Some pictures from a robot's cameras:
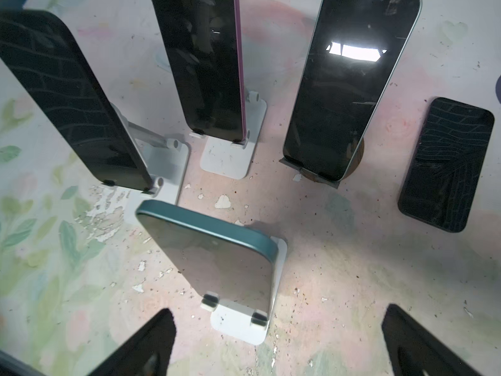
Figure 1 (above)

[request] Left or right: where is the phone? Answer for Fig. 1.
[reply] right
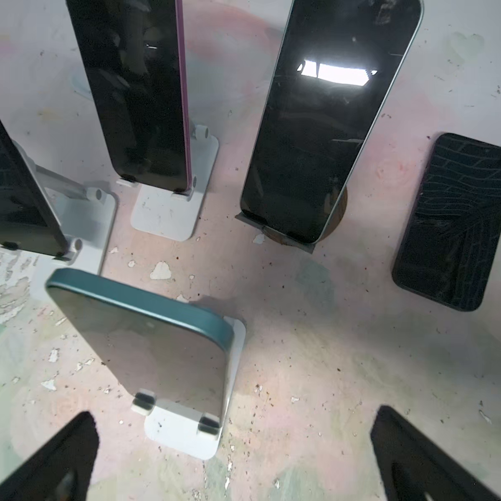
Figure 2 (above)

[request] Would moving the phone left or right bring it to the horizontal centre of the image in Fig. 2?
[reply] left
